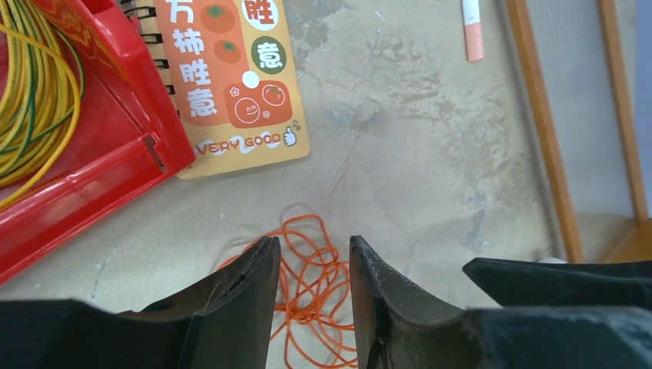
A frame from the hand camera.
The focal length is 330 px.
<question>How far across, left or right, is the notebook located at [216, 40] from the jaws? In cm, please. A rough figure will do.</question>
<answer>5 cm left</answer>
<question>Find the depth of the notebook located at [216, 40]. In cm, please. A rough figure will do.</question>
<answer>18 cm</answer>
